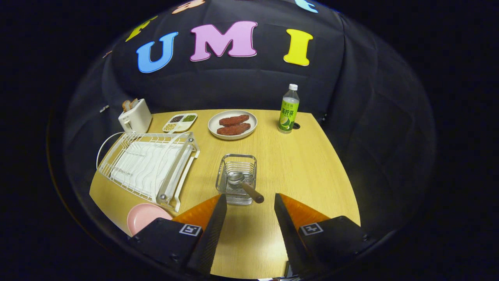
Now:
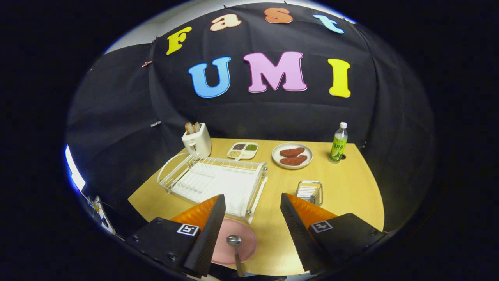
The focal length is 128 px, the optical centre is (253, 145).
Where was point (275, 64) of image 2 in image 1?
[223, 33]
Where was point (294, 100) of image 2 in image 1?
[241, 66]
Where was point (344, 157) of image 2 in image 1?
[297, 126]
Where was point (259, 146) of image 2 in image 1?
[198, 116]
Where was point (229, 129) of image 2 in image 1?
[172, 102]
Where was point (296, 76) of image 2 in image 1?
[245, 43]
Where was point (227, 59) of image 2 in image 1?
[174, 34]
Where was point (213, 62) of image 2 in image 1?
[161, 39]
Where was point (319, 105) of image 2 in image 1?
[271, 71]
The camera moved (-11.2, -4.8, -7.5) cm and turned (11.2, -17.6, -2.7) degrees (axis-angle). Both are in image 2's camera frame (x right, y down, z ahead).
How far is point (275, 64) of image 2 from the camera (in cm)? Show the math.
In image 1: (223, 33)
Lens distortion: too large to triangulate
Depth ~ 58.6 cm
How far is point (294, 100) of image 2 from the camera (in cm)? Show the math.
In image 1: (241, 66)
Lens distortion: too large to triangulate
Depth ~ 68.5 cm
